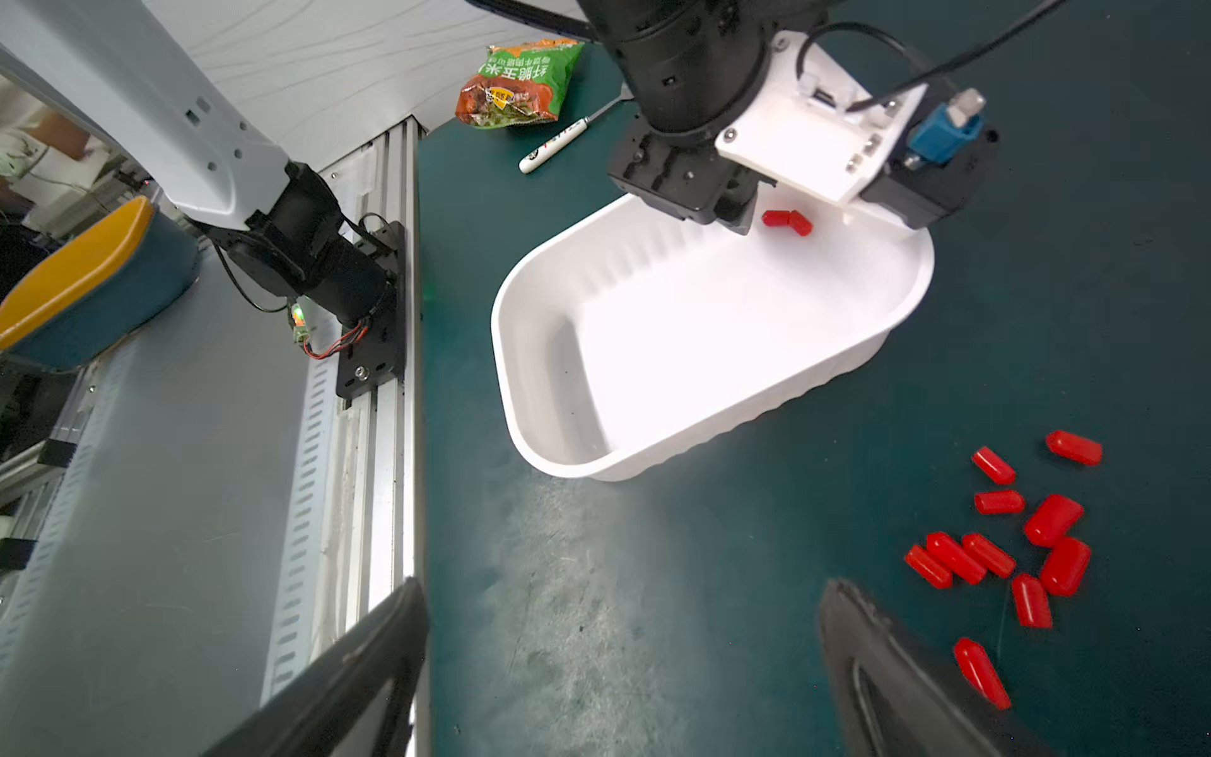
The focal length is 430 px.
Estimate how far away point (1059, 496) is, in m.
0.207
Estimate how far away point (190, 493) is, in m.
0.426
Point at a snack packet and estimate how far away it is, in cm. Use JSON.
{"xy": [514, 90], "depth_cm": 47.6}
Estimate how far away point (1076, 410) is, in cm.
22.4
